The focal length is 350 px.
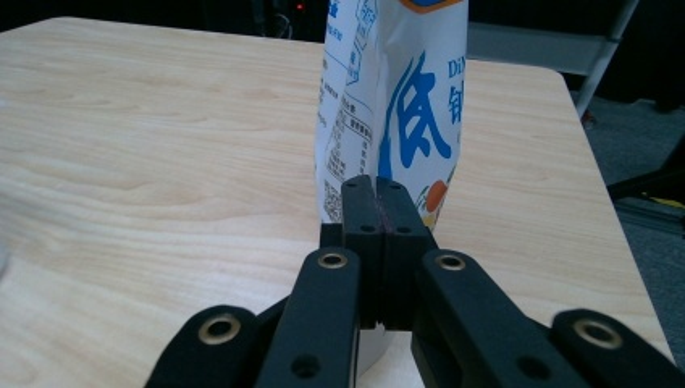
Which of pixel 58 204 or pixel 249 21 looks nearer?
pixel 58 204

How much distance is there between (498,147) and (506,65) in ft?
0.626

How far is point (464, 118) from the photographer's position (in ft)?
1.085

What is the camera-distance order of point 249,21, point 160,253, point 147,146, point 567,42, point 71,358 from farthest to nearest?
1. point 249,21
2. point 567,42
3. point 147,146
4. point 160,253
5. point 71,358

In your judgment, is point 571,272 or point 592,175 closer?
point 571,272

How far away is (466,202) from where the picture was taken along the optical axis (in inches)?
9.55

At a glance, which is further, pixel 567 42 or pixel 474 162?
pixel 567 42

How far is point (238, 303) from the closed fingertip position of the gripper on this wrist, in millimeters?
109

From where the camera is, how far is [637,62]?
145.4 centimetres

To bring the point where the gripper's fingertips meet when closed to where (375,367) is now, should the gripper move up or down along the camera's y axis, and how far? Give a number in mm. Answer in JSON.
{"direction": "down", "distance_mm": 72}

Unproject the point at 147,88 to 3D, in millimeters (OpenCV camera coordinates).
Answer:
(-215, -117, 386)

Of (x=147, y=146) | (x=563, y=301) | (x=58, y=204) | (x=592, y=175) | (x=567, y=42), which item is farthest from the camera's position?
(x=567, y=42)

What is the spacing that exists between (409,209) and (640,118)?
2015 millimetres

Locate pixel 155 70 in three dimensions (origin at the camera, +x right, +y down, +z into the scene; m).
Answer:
(-0.227, -0.150, 0.425)

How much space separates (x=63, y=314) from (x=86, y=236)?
0.186 feet

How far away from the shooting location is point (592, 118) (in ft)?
5.109

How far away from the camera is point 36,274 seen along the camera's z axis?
0.199 m

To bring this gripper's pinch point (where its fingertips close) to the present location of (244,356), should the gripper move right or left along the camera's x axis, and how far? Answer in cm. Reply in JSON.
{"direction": "left", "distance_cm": 2.3}

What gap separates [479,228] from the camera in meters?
0.224

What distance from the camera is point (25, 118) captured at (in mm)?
337

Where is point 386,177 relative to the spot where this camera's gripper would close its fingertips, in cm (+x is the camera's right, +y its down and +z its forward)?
(0.7, -1.2, 1.2)

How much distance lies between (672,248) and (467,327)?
1332 millimetres

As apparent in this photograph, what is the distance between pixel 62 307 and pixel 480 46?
1589 mm

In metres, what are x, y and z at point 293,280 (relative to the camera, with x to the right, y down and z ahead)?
(-0.027, 0.048, 0.195)

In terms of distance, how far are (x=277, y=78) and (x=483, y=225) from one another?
0.935 feet

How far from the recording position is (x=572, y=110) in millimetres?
342

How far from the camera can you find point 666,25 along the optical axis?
1.346m
